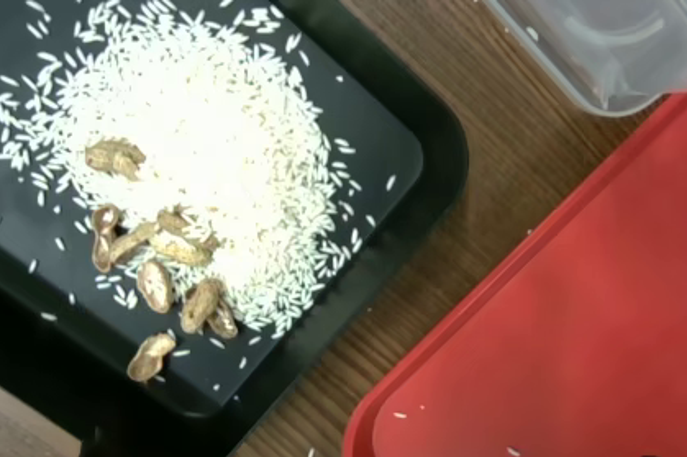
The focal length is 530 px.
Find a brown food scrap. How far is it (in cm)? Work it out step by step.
Pixel: (153, 277)
Edges: (142, 264), (170, 307)
Size in pixels = √((170 - 142)² + (307 - 264)²) = 51 px
True size ≈ 2.1 cm
Depth = focal length · true size / size in pixels = 530 · 2.1 / 51 = 21.8 cm
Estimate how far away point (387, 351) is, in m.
0.247
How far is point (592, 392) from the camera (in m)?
0.256
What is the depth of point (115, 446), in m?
0.221
